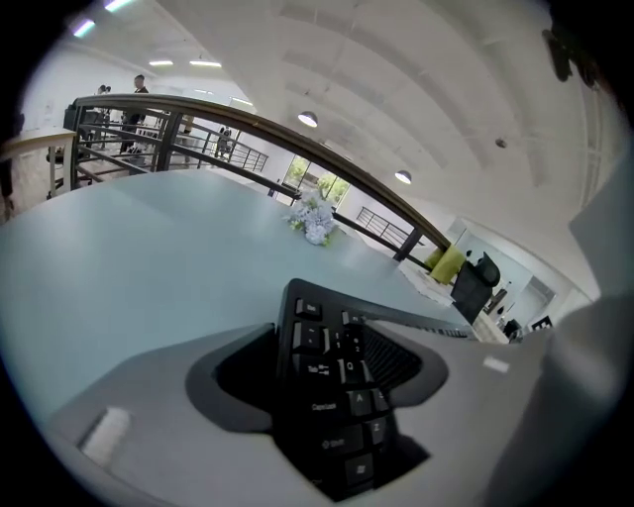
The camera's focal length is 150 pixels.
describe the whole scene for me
A gripper is over a pale blue-green table, with a black keyboard between its fingers and a bunch of light blue flowers further back. Behind the table there's a dark railing, with a few people in the background on the left and an office chair on the right. The room is bright and white, with hanging lamps and windows at the far end.
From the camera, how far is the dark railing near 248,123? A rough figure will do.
0.45m
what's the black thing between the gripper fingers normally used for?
It's a keyboard, used for typing text and commands into a computer.
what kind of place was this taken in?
It's a bright, open indoor space that looks like an office or workshop, with white walls and a high white ceiling.
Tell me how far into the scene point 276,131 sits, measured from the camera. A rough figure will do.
0.48m
